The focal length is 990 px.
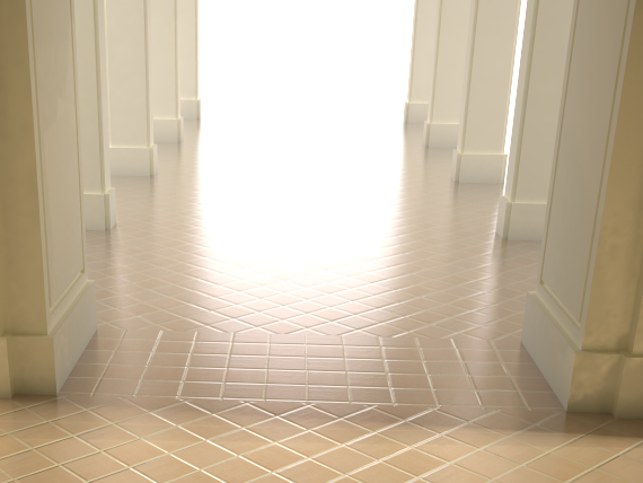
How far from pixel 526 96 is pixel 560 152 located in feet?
13.3

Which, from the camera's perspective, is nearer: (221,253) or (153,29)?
(221,253)

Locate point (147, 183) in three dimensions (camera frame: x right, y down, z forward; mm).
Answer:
(-2592, -856, 14869)

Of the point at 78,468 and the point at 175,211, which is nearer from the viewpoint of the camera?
the point at 78,468

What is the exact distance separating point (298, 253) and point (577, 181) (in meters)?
4.29

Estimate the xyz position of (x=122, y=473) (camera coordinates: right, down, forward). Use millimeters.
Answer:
(-1152, 1332, 5551)

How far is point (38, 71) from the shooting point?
6466mm

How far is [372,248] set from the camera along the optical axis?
11235 millimetres

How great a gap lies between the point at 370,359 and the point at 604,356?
5.82 feet

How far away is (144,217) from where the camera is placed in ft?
41.1

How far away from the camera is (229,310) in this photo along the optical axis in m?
8.76

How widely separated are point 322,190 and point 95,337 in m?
7.19

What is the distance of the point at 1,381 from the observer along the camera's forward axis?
21.5 feet

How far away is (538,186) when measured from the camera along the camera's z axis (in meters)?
11.8

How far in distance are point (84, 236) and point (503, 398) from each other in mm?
3479

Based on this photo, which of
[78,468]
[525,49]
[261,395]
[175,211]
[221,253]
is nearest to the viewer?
[78,468]

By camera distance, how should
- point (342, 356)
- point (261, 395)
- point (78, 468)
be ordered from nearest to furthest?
point (78, 468) → point (261, 395) → point (342, 356)

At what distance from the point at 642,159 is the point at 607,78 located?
586mm

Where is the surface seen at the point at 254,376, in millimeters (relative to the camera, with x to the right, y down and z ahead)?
(-488, 980, 7194)

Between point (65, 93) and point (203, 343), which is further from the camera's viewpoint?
point (203, 343)

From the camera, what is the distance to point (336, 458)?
588 centimetres

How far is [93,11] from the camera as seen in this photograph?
1124cm

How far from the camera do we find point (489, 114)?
1544 cm
